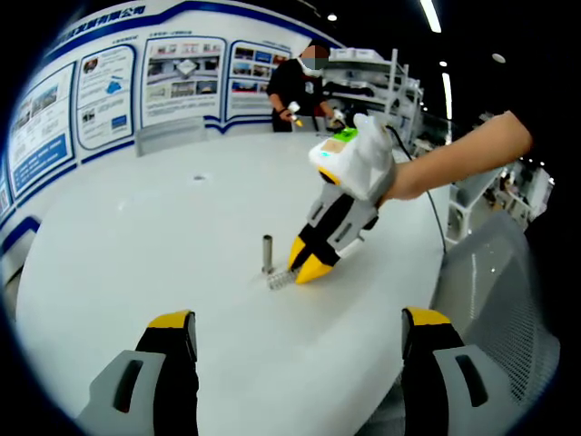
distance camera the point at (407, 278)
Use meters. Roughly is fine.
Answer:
0.26
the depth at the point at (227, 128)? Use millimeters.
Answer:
2046
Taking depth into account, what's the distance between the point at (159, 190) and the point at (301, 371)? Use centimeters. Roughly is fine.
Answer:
52
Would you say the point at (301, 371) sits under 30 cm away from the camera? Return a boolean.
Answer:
True
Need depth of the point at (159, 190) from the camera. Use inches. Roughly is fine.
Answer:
16
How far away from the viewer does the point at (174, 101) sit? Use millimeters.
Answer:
1412
